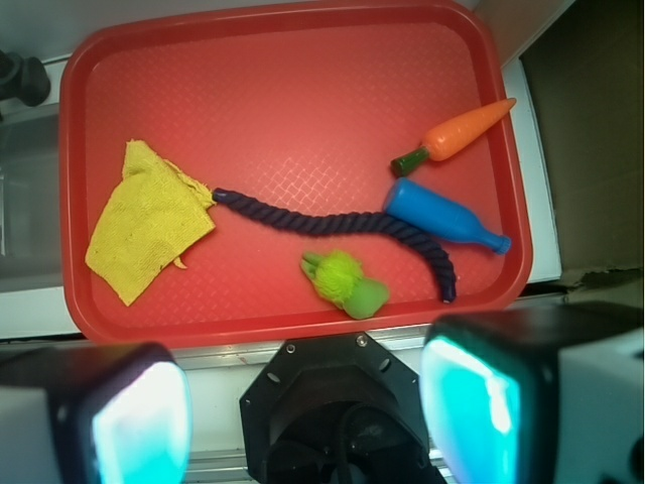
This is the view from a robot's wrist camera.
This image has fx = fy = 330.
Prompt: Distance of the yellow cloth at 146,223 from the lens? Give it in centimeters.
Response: The distance between the lens and the yellow cloth at 146,223 is 27 cm.

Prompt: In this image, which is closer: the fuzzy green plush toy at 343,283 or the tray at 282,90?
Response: Looking at the fuzzy green plush toy at 343,283 and the tray at 282,90, the camera sits closer to the fuzzy green plush toy.

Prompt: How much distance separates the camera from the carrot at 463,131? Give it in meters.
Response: In this image, the depth of the carrot at 463,131 is roughly 0.27 m.

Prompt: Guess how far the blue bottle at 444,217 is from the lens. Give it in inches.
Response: In camera coordinates, the blue bottle at 444,217 has a depth of 10 in.

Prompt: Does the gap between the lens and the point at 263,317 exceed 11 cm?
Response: yes

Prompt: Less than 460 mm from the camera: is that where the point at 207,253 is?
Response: yes

